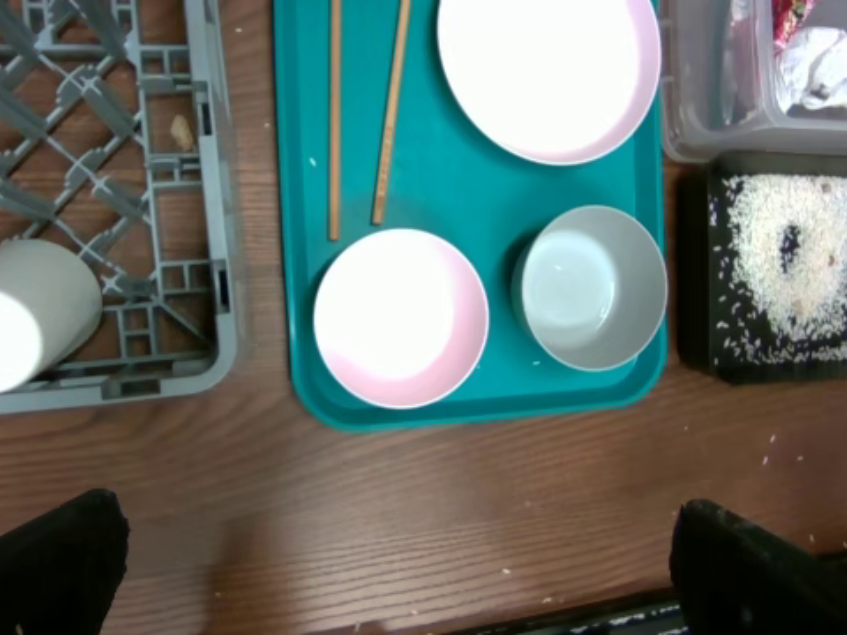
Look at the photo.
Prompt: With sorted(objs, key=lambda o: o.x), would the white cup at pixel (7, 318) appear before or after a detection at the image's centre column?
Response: before

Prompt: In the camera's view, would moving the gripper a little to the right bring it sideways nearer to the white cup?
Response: no

